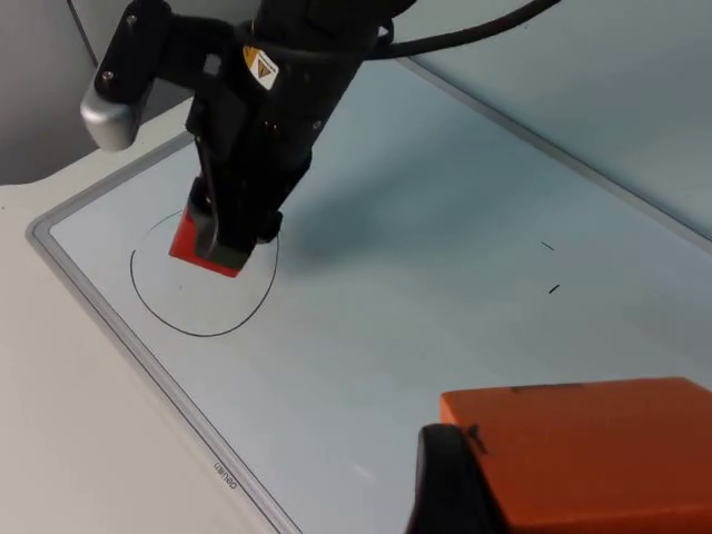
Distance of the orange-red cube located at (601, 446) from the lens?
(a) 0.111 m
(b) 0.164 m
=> a
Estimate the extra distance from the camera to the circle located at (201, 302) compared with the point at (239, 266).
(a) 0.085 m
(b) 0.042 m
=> a
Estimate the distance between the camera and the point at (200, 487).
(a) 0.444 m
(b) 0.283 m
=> a
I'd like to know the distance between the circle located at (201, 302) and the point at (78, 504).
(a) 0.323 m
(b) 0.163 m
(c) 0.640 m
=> b
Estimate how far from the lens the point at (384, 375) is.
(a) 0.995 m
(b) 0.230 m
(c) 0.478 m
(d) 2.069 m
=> c
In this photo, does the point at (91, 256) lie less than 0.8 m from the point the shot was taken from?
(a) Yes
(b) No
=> a
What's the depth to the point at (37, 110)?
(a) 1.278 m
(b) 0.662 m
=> b
